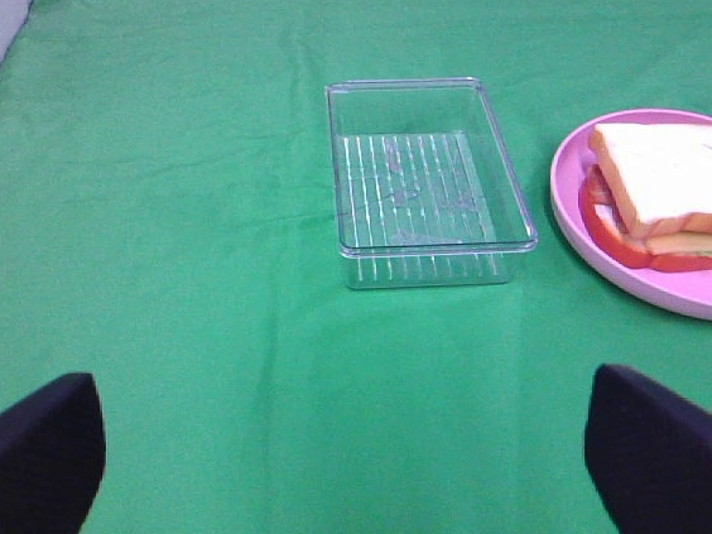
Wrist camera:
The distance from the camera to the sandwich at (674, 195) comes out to 45 cm.
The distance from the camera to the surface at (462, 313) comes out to 44 cm.
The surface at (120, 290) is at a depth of 44 cm.
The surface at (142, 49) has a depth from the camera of 63 cm.
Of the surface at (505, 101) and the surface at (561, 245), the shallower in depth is the surface at (561, 245).
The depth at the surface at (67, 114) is 56 cm.
